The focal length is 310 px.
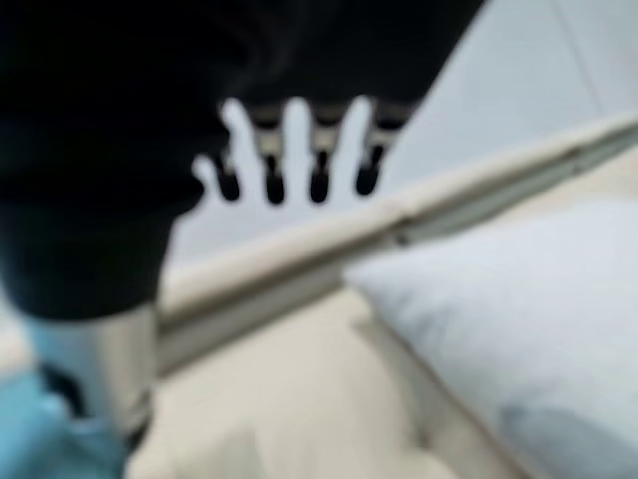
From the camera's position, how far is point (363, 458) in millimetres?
280

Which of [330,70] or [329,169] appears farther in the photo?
[329,169]

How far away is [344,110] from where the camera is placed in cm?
9.8

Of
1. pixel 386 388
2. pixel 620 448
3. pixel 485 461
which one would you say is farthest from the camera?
pixel 386 388

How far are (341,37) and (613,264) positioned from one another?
0.309m

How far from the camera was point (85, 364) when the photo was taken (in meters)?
0.117

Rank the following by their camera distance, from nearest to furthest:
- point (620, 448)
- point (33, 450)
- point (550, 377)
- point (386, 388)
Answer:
point (33, 450) < point (620, 448) < point (550, 377) < point (386, 388)

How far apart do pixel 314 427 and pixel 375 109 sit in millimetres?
294

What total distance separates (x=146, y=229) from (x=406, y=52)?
77 millimetres

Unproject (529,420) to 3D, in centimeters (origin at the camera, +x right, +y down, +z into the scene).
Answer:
(14.8, 10.9, 20.7)

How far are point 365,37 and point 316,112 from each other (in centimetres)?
3.1

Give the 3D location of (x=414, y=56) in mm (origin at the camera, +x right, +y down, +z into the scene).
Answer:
(26, -47, 75)

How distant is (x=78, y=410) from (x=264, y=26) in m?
0.164

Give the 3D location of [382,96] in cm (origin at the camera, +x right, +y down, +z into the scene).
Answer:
(2.1, -4.3, 8.6)

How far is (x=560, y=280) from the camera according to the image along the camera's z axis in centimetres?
25.5

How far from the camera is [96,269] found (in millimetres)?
88

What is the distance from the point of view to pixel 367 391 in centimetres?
32.3

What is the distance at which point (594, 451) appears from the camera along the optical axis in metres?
0.175

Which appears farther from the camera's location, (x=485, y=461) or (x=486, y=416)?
(x=485, y=461)

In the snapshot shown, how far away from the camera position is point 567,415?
0.191 meters

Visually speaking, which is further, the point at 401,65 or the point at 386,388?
the point at 386,388

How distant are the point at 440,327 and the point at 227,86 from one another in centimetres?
27.2

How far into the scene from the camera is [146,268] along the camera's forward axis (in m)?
0.095
